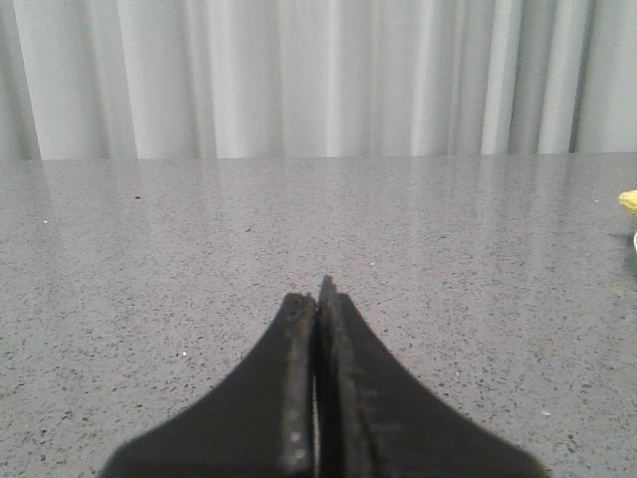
How far is the spot at column 129, row 143 from where the picture was taken (cm)? 76.7
What distance is the spot at column 618, row 396 from the camera at (cm)? 24.1
Is the spot at column 284, row 431 or the spot at column 317, row 384 the nearer one? spot at column 284, row 431
distance camera the spot at column 315, row 142
Report lengths in cm. 75.4
Is the spot at column 388, row 408 more remote from the camera than the spot at column 138, row 365? No.
